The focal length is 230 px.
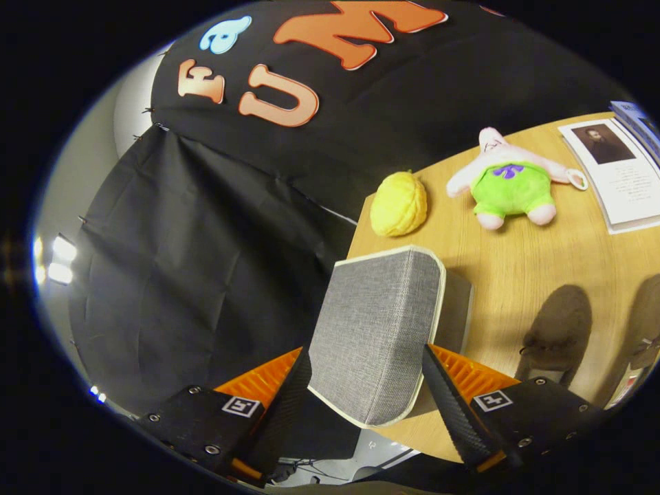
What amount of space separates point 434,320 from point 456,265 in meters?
0.213

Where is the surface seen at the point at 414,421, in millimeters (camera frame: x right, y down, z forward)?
(152, 403, 296)

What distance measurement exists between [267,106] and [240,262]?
2.310 ft

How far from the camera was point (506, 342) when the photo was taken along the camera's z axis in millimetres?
239

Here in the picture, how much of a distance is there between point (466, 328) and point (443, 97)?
61.8 centimetres

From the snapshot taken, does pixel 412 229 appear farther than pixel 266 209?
No

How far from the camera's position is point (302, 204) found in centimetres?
101.9

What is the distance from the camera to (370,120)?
1.889 feet

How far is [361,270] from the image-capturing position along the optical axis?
1.140 feet

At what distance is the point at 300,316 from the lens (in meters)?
0.959

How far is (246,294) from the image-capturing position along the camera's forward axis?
2.936ft

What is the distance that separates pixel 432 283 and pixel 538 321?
20.0 cm

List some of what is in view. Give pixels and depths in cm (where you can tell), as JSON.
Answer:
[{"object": "storage box", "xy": [458, 309]}, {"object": "yellow knobbly plush", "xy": [398, 204], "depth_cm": 47.8}, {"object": "wooden counter", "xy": [537, 255], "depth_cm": 24.9}, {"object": "printed sheet", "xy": [623, 179]}]

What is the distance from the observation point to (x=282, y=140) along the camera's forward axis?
0.768m

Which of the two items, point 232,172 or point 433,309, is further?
point 232,172

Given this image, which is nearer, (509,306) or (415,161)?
(509,306)

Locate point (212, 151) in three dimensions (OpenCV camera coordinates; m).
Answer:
(-0.584, -0.526, 0.890)

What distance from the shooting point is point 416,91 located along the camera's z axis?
0.413 metres
